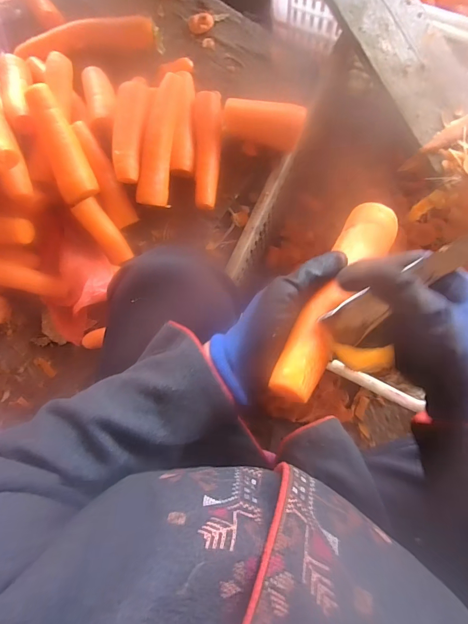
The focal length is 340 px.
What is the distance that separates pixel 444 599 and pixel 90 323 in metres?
0.482

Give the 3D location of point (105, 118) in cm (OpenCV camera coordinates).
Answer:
(-18.1, -27.2, 47.3)

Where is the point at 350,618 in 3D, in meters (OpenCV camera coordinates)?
(0.060, 0.158, 0.184)

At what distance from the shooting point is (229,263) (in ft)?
1.648

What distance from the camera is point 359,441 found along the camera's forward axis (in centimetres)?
75.7

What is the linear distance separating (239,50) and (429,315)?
0.493 meters

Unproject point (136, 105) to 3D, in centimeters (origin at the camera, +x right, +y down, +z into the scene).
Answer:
(-12.9, -27.3, 44.5)

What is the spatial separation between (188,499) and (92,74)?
0.573 meters

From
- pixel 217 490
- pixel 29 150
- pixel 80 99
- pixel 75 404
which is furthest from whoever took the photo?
pixel 80 99

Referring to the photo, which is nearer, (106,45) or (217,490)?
(217,490)

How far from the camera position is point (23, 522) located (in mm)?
212

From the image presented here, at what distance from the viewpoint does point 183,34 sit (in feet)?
1.664

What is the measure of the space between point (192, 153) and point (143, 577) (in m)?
0.474

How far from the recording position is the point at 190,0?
51.4 centimetres

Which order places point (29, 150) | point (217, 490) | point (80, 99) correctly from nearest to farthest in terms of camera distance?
point (217, 490) → point (29, 150) → point (80, 99)

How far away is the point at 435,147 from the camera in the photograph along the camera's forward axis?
1.503 ft

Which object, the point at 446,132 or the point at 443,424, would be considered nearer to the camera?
the point at 443,424

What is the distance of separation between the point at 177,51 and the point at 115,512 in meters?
0.594

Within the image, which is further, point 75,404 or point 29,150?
point 29,150

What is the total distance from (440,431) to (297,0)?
0.695 meters

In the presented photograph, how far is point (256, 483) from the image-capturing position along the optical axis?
0.259 metres

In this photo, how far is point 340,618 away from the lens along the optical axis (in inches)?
7.18

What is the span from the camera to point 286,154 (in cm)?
49.1
